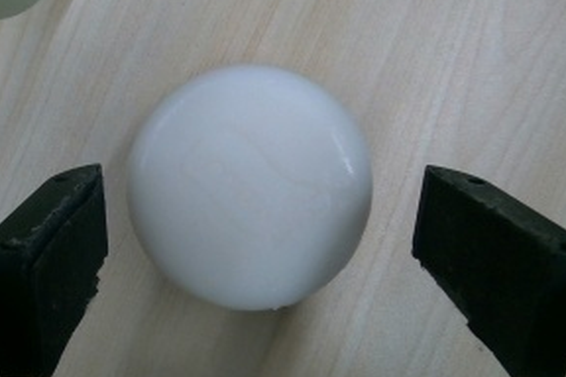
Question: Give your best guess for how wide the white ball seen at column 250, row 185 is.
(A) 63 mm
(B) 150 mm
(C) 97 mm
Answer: A

